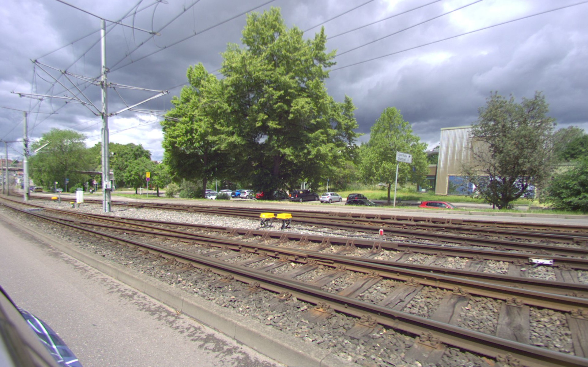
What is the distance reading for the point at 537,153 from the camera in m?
16.9

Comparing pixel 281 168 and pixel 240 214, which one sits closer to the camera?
pixel 240 214

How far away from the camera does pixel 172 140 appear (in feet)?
96.3

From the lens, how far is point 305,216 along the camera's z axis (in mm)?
11791

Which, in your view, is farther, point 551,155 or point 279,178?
point 279,178

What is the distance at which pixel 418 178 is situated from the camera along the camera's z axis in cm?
3734

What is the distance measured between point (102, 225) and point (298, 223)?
6.89 metres

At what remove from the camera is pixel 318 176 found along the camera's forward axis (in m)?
27.8

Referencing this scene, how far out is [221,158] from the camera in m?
34.4

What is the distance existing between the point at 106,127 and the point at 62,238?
1069 cm

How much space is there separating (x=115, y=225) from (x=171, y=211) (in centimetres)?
556

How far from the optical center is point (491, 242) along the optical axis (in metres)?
6.44

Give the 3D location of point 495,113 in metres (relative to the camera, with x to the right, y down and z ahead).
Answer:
(12.51, -4.08, 18.60)

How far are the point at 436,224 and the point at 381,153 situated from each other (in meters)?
28.8

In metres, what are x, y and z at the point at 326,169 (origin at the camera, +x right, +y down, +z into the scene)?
(2.92, -1.01, 24.02)

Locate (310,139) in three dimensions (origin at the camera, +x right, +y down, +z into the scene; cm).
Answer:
(151, -305, 2240)

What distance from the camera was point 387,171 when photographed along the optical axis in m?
35.5

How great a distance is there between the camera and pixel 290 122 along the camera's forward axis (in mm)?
25456

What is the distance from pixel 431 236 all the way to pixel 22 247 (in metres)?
10.1

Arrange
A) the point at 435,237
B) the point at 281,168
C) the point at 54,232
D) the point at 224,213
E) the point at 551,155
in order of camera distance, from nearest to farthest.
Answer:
the point at 435,237, the point at 54,232, the point at 224,213, the point at 551,155, the point at 281,168

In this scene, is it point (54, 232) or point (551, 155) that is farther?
point (551, 155)

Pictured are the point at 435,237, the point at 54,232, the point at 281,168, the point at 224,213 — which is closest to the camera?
the point at 435,237

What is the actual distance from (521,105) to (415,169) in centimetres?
2252
